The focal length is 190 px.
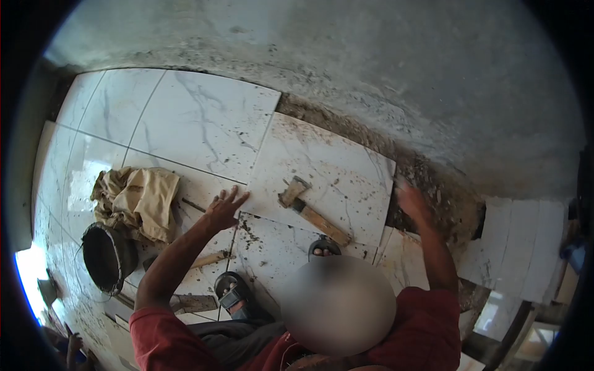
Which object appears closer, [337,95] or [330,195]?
[337,95]

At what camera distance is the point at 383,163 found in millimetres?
678

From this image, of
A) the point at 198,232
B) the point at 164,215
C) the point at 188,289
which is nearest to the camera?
the point at 198,232

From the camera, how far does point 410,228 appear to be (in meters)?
0.736

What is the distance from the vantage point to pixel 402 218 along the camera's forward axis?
70.2 centimetres

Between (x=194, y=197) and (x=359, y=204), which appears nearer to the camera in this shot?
(x=194, y=197)

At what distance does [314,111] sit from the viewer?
635mm

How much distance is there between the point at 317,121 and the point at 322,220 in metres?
0.340

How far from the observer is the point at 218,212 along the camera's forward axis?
42.8cm

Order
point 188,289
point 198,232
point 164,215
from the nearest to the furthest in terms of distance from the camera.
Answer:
point 198,232, point 164,215, point 188,289

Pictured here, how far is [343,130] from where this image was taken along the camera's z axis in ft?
2.138

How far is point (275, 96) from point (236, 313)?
0.726 metres

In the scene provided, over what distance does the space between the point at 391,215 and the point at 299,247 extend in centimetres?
38.5

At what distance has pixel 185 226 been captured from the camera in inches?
20.89

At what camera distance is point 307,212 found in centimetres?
56.4

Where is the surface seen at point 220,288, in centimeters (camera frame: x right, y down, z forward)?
(-26.1, 30.4, 51.3)

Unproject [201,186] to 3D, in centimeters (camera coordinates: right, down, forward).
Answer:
(-31.4, -2.3, 53.4)

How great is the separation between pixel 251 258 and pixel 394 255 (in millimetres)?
550

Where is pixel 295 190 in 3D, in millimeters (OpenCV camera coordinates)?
(-22, -8, 576)

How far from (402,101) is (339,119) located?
10.97 inches

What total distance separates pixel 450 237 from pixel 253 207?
3.537 ft

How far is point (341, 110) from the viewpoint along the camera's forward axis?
618mm
